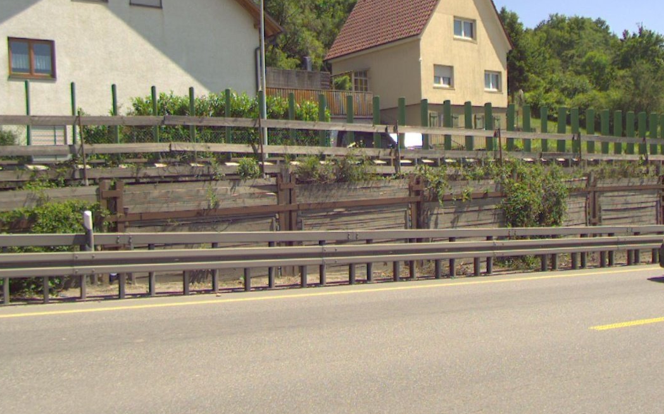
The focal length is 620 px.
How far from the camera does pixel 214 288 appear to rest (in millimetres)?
9532

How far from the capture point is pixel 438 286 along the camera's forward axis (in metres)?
10.4

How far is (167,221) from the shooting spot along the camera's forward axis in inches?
402

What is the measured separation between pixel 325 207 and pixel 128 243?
366 centimetres

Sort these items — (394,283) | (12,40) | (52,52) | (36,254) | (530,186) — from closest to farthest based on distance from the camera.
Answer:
(36,254), (394,283), (530,186), (52,52), (12,40)

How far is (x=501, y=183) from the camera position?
14.2 meters

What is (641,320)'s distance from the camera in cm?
776

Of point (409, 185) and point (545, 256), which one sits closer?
point (409, 185)

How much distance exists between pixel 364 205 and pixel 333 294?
326 cm

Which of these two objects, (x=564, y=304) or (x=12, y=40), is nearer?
(x=564, y=304)

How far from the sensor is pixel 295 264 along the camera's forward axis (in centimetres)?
1144

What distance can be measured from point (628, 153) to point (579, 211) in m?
2.63

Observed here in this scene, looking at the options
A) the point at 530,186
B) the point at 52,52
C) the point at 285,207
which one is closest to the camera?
the point at 285,207

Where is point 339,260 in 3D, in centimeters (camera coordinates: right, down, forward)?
(13, 98, 1195)

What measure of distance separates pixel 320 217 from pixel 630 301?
5317mm

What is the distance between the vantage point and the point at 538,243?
1349cm

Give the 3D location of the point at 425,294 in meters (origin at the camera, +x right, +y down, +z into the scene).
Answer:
(1.41, 1.27, 9.50)

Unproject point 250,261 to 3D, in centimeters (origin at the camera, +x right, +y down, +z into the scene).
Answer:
(-130, 83, 991)

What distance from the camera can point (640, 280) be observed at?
37.5 ft

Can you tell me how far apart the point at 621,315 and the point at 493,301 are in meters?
1.68

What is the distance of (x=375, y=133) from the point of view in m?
12.9

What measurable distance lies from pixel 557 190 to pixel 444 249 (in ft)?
14.9

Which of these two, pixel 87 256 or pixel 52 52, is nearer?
pixel 87 256
